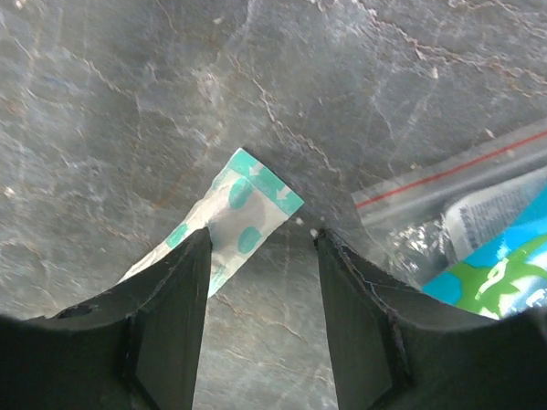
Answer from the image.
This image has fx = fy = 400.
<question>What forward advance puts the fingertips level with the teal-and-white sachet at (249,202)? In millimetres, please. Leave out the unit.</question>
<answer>10</answer>
